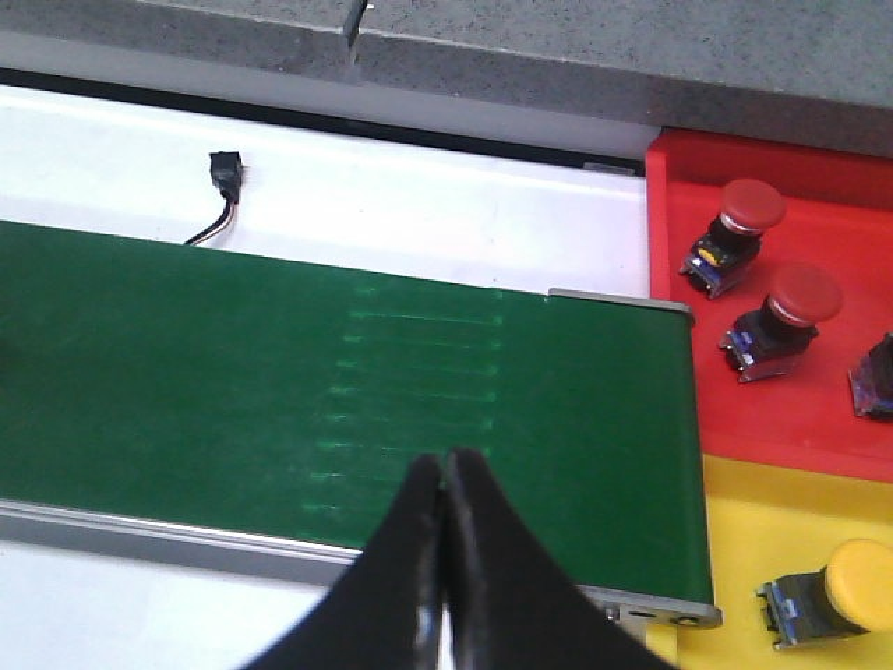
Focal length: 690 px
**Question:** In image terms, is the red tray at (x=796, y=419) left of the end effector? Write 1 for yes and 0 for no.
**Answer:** 0

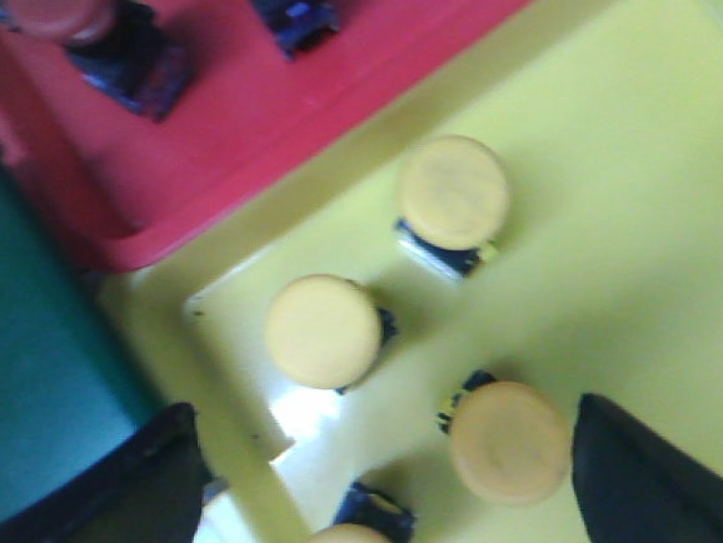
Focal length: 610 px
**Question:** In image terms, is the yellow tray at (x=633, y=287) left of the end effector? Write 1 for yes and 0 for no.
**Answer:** 0

